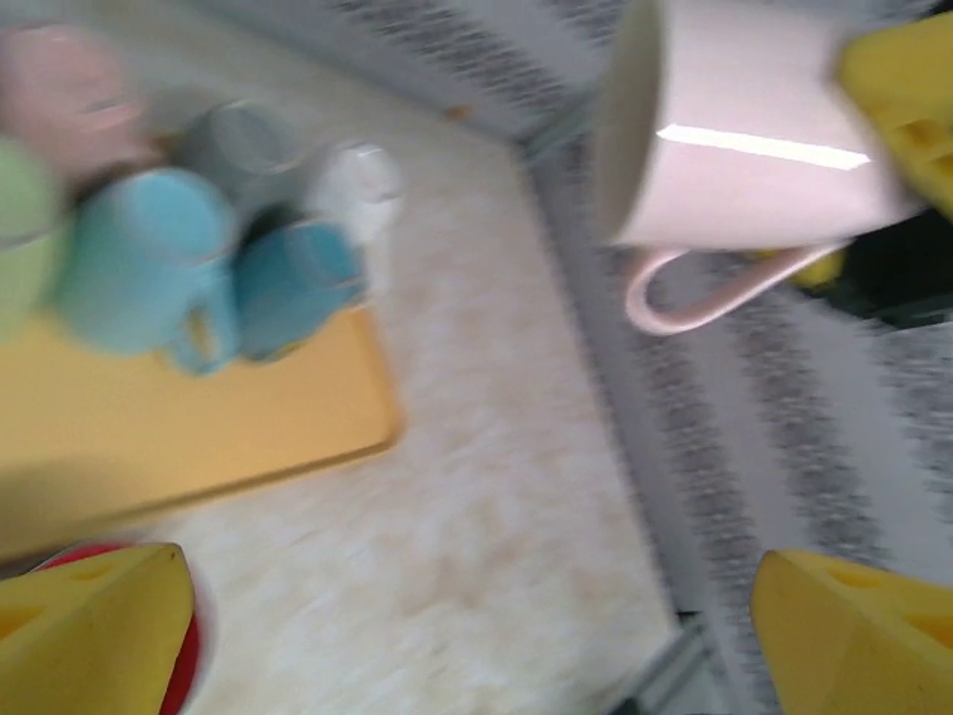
> in the photo, which way should the gripper shift sideways to get in line with the yellow tray at pixel <110, 440>?
left
> Relative to the green mug at pixel <34, 219>, tell me if the white mug at pixel <733, 148> is right or left in the image.
right
> Compared to the yellow tray at pixel <110, 440>, which way vertically is the green mug at pixel <34, 219> in the image, down or up?
up
> Does the white mug at pixel <733, 148> have to move farther from or closer to the camera to get to the yellow tray at pixel <110, 440>?
farther
